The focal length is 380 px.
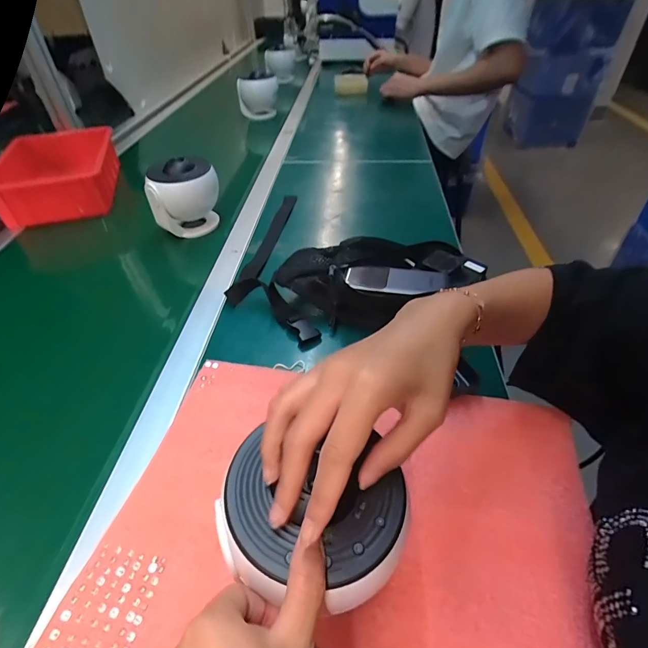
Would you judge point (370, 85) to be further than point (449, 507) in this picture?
Yes

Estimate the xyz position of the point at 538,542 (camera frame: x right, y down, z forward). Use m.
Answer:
(0.166, 0.170, 0.296)

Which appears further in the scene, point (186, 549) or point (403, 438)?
point (186, 549)

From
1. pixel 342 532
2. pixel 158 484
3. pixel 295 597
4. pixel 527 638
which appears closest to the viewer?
pixel 295 597

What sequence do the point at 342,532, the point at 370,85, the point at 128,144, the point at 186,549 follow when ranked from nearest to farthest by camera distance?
the point at 342,532, the point at 186,549, the point at 128,144, the point at 370,85

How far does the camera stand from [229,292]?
1.679 ft

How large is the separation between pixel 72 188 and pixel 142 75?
79.3 cm

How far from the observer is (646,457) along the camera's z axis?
0.32 metres

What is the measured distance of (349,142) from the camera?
106.9 cm

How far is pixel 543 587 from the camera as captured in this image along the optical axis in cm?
27.4

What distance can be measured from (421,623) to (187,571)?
173mm

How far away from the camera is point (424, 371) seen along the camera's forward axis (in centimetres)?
20.8

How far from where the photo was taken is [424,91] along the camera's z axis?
1.21 metres

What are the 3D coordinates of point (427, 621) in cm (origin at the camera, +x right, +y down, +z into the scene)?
(7.1, 20.4, 25.8)

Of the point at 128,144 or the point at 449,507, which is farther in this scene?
the point at 128,144

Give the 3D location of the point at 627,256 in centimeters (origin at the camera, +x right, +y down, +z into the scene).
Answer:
(103.5, -22.8, 132.4)

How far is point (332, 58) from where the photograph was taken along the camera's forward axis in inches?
73.63

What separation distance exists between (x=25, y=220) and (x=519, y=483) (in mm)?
879

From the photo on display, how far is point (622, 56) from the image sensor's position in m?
1.62

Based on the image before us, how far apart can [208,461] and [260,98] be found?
47.02 inches

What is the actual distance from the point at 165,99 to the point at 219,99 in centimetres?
32.0

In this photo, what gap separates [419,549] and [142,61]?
1.55 m

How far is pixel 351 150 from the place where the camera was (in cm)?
107.2
